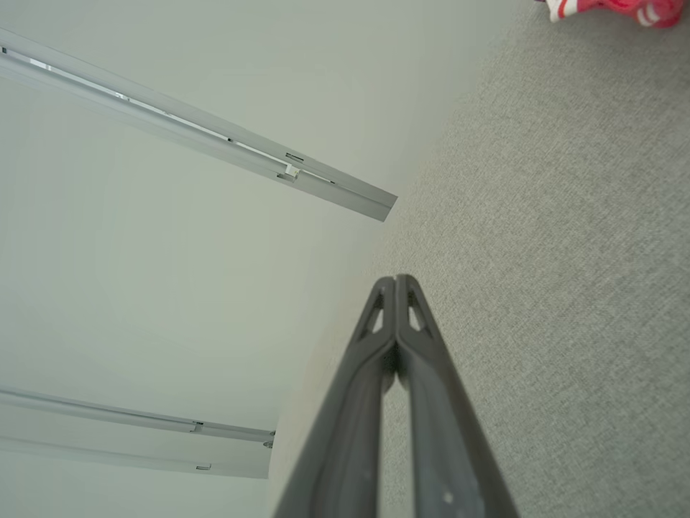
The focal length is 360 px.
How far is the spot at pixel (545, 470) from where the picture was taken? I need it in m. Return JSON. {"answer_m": 0.153}
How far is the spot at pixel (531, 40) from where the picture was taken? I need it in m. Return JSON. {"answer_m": 0.278}
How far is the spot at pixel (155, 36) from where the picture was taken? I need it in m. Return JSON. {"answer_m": 0.606}
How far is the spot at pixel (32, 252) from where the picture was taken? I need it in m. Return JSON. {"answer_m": 0.863}
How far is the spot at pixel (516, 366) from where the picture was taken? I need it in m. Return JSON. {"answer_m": 0.183}
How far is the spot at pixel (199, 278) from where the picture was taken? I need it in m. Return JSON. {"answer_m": 0.913}
